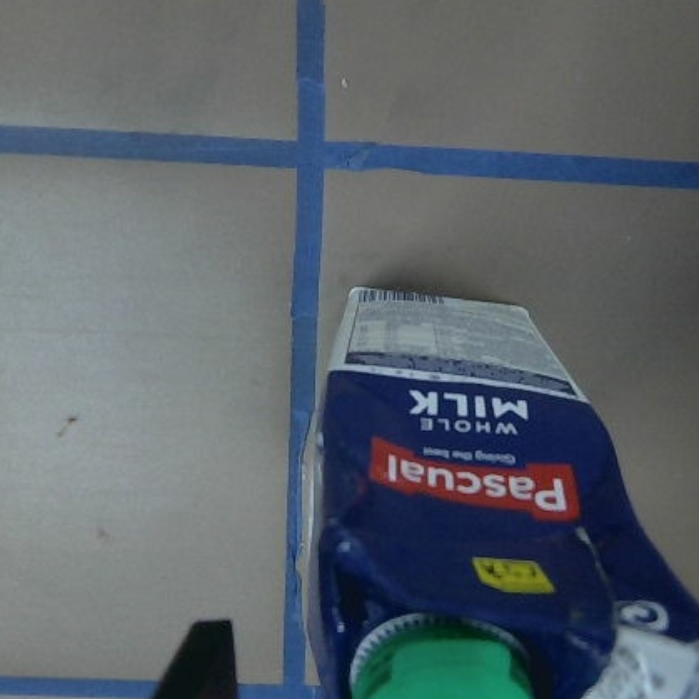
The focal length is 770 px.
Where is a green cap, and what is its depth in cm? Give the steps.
Pixel: (441, 684)
Opposite edges: (352, 683), (528, 683)
Apparent size = 528 - 352 = 176 px
True size: about 2.9 cm
Distance = focal length * true size / apparent size = 770 * 2.9 / 176 = 12.7 cm
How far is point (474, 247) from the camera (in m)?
0.30
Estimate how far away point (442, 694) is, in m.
0.12
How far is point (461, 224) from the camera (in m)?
0.30
